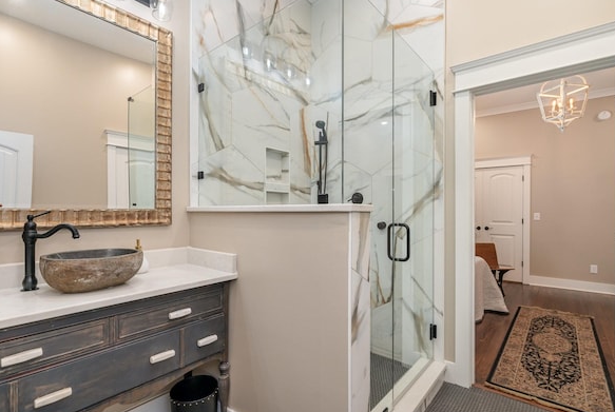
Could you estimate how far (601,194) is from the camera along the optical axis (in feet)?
15.8

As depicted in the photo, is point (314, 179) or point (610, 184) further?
point (610, 184)

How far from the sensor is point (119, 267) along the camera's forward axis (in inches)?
54.2

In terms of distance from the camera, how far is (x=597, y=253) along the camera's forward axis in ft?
15.9

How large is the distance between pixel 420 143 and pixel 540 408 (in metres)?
1.92

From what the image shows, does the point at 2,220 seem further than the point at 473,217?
No

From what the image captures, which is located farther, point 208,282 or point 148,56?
point 148,56

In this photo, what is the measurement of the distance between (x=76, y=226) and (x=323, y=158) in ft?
5.30

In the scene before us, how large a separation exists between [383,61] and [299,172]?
41.0 inches

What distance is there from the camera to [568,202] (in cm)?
510

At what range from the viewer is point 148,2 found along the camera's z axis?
192 centimetres

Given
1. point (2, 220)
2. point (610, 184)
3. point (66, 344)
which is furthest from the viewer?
point (610, 184)

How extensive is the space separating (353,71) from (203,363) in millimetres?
1984

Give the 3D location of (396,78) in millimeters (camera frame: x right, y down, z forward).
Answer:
(643, -926, 2316)

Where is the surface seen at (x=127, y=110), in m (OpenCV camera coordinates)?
(-1.05, -0.56, 1.81)

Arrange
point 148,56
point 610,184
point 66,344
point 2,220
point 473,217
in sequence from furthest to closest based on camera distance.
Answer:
1. point 610,184
2. point 473,217
3. point 148,56
4. point 2,220
5. point 66,344

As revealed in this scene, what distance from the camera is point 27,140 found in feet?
4.87

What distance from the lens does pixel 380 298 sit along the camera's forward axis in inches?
79.9

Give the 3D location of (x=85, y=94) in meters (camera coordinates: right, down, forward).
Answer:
(-1.18, -0.59, 1.66)

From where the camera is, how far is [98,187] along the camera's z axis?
1700mm

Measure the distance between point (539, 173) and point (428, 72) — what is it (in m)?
4.17

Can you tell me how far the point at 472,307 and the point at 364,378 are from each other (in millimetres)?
1336

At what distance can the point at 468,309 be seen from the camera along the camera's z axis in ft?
7.57
